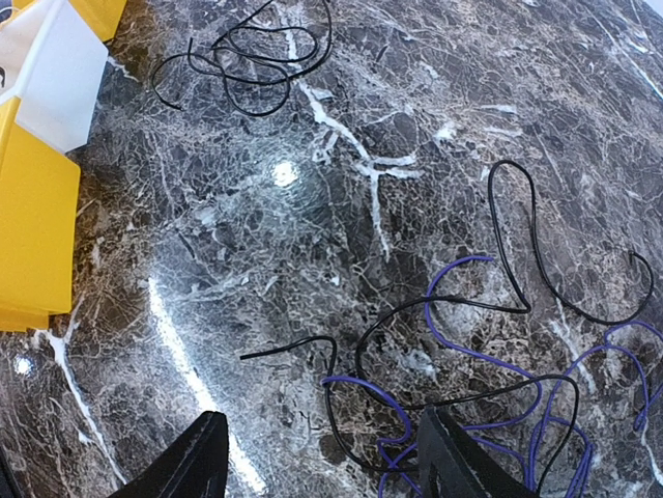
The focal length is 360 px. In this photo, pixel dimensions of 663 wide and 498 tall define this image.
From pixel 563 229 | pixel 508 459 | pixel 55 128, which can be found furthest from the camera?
pixel 55 128

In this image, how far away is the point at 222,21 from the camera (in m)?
0.226

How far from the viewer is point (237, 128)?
0.196m

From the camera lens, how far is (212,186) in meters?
0.188

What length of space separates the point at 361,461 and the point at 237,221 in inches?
5.24

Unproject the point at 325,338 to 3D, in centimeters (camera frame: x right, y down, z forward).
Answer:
(0.2, 3.9, 15.2)

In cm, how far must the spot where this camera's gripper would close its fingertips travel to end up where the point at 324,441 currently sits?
6.6

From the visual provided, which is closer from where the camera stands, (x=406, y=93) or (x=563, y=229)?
(x=563, y=229)

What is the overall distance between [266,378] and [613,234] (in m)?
0.201

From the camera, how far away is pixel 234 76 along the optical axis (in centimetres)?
20.8

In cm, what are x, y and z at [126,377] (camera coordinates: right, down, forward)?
(-10.7, 7.0, 16.7)

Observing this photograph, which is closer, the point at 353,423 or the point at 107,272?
the point at 353,423

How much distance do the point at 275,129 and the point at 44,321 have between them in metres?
0.186

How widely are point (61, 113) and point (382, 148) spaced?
0.692 feet

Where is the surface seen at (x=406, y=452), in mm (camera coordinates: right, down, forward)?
(38, 90, 138)

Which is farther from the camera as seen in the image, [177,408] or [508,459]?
[177,408]

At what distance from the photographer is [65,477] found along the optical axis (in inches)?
6.08

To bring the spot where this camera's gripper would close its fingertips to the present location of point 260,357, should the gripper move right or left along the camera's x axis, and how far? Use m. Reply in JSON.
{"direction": "left", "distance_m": 0.029}

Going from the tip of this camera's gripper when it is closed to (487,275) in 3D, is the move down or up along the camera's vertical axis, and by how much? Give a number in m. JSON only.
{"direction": "up", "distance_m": 0.040}

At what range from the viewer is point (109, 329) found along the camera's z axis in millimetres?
175

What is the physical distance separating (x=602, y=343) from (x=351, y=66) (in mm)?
212

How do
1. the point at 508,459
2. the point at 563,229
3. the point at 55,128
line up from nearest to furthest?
the point at 508,459 → the point at 563,229 → the point at 55,128

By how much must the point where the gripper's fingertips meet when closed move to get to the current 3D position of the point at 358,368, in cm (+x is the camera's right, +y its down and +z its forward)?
(1.6, 0.2, 6.1)

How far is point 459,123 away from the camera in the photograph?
7.04 inches

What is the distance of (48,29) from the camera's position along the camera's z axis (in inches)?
5.95

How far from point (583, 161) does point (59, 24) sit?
349mm

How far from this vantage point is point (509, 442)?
13.6 centimetres
